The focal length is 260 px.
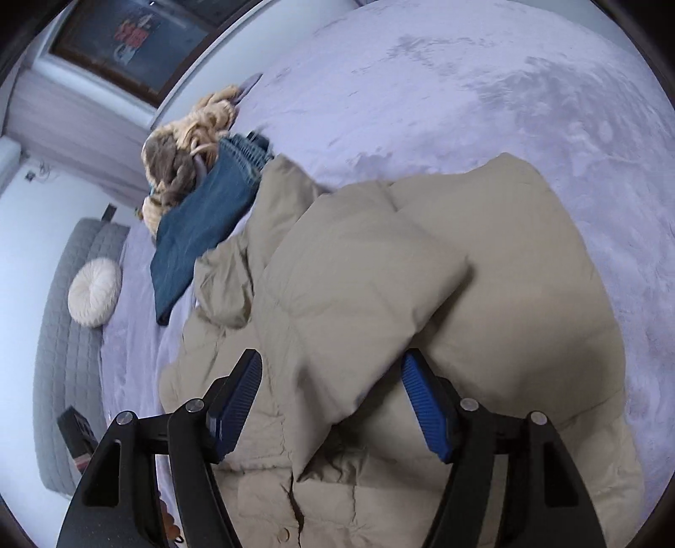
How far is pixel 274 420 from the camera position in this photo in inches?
8.26

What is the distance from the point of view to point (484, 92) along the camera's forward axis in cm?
19.5

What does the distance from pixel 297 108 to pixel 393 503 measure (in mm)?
641

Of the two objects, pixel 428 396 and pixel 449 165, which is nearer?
pixel 428 396

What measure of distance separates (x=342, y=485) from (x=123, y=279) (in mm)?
1359

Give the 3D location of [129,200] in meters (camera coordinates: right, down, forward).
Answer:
(-1.745, -0.759, 1.693)

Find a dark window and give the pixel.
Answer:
[126,38]

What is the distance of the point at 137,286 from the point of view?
72.5cm

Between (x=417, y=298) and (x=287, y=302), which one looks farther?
(x=287, y=302)

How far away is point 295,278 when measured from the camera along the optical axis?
0.580 feet

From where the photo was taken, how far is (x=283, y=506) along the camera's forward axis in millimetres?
166

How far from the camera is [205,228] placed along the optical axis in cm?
46.1

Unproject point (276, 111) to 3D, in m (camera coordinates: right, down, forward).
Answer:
(-0.131, -0.439, 0.532)

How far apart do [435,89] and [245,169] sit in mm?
341

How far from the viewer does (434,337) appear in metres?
0.13

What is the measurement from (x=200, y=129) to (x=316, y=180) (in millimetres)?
583

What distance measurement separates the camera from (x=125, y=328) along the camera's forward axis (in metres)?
0.82
